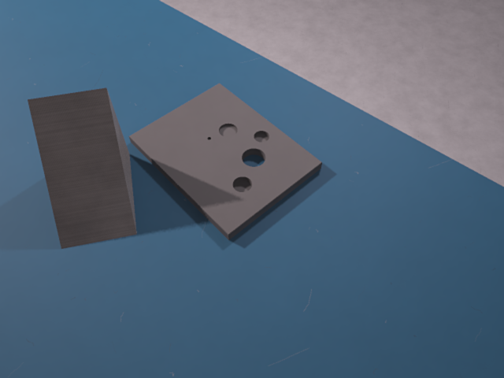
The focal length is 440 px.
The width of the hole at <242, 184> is 2 cm.
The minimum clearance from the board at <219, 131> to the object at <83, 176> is 1 cm.
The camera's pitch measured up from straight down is 36 degrees.
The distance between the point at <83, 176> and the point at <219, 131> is 15 cm.
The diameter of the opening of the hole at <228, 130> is 2 cm.
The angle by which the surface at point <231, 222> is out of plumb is 90 degrees.
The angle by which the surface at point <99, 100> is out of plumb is 48 degrees.
